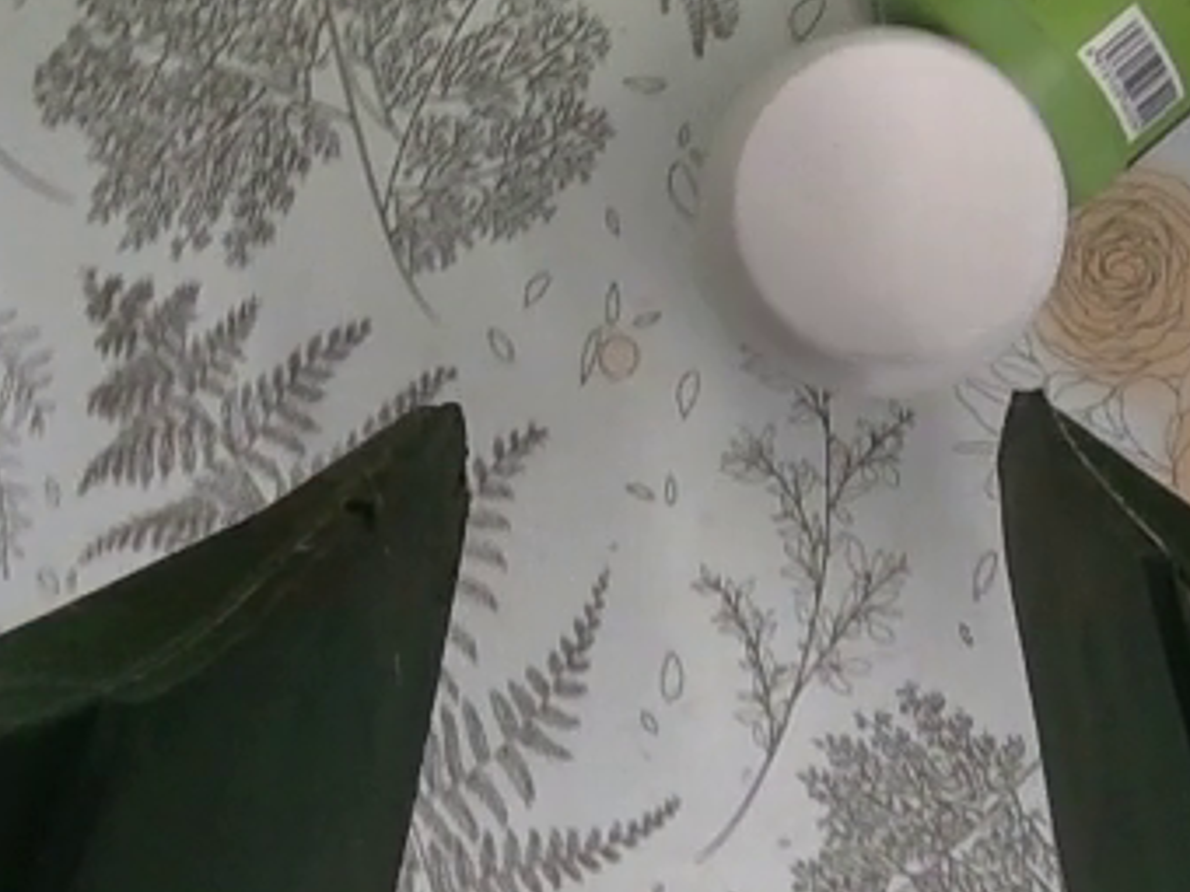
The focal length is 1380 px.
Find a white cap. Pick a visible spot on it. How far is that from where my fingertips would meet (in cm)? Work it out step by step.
Where the fingertips would meet: at (734, 437), depth ≈ 14.9 cm
White cap: at (880, 190), depth ≈ 16.1 cm
Forward = object depth − fingertip depth = 16.1 − 14.9 = 1.2 cm
Right of the fingertips ≈ 1.7 cm
Down from the fingertips ≈ -2.7 cm
Straight-line distance = √(forward² + right² + down²) = √(1.2² + 1.7² + (-2.7)²) = 3.4 cm
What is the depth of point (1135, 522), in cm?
10.8
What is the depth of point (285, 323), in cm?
25.1
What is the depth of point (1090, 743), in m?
0.114
